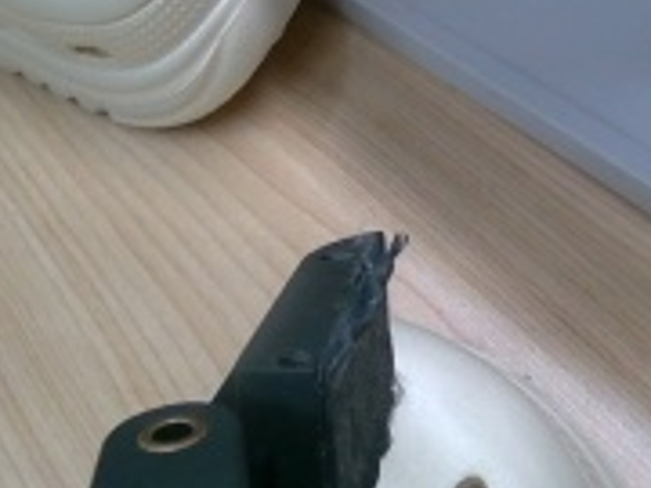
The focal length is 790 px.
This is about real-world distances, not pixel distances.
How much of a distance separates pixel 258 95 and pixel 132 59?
0.142 ft

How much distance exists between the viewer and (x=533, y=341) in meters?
0.19

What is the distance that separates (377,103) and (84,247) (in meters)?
0.10

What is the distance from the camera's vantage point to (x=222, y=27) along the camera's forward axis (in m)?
0.24

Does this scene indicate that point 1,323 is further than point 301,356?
Yes

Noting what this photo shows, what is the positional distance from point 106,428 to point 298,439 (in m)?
0.16

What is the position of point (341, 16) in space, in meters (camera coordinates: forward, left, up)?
(0.286, -0.007, 0.081)

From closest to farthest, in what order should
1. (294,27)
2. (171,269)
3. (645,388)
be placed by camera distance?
(645,388) → (171,269) → (294,27)

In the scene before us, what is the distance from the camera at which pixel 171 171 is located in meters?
0.27

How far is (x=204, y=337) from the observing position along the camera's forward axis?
22.9 cm

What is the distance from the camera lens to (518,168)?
22.5cm

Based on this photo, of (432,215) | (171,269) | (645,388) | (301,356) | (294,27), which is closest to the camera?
(301,356)

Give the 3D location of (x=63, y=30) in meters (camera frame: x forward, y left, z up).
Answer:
(0.248, 0.073, 0.062)

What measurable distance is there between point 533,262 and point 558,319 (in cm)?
1.9

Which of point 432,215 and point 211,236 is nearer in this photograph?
point 432,215

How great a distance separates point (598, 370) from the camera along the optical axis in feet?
0.60

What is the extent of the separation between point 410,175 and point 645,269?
7.6 cm

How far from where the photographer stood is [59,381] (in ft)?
0.78

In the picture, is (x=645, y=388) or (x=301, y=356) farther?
(x=645, y=388)

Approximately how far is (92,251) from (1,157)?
63 mm

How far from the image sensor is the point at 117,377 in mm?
231

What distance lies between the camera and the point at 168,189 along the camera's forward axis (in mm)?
265

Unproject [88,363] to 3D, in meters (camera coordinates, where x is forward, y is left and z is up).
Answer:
(0.237, 0.064, -0.033)
